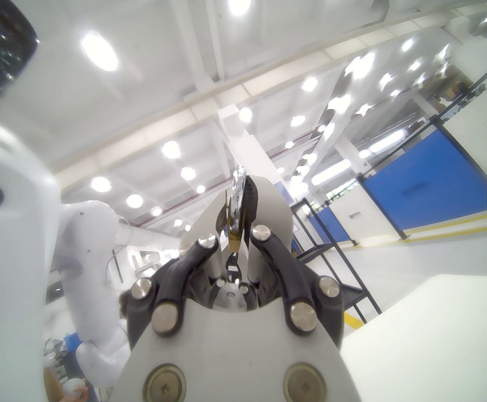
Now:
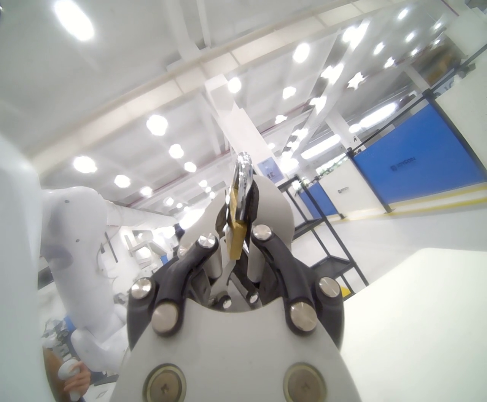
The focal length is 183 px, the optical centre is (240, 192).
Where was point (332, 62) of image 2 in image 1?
[339, 92]
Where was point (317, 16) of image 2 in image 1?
[324, 50]
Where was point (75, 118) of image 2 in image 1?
[96, 141]
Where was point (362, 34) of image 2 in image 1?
[368, 65]
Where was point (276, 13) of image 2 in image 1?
[285, 49]
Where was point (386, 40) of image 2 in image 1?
[392, 70]
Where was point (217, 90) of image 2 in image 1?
[228, 118]
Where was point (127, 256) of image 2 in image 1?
[132, 277]
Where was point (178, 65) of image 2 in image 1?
[194, 96]
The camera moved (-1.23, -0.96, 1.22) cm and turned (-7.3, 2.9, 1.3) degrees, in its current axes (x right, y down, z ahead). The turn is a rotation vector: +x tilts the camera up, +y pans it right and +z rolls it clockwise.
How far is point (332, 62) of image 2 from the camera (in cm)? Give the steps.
In image 1: (339, 92)
Lens distortion: too large to triangulate
Estimated depth ≈ 385.0 cm
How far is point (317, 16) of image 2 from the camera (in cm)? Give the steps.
In image 1: (324, 50)
Lens distortion: too large to triangulate
Estimated depth ≈ 265.3 cm
